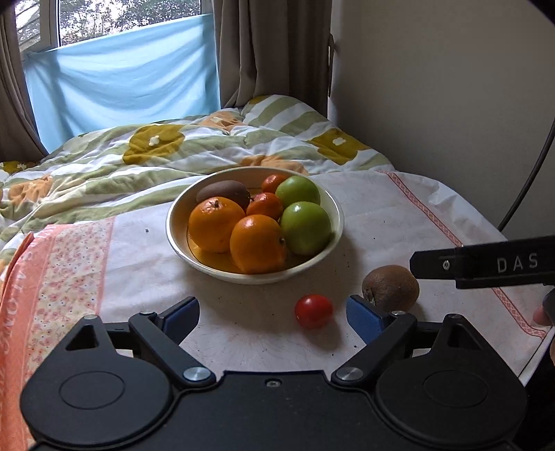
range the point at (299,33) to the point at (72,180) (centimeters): 126.5
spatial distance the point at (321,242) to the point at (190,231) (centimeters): 13.3
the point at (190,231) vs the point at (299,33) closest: point at (190,231)
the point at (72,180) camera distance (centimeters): 71.9
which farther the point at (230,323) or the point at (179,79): point at (179,79)
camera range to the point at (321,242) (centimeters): 25.2
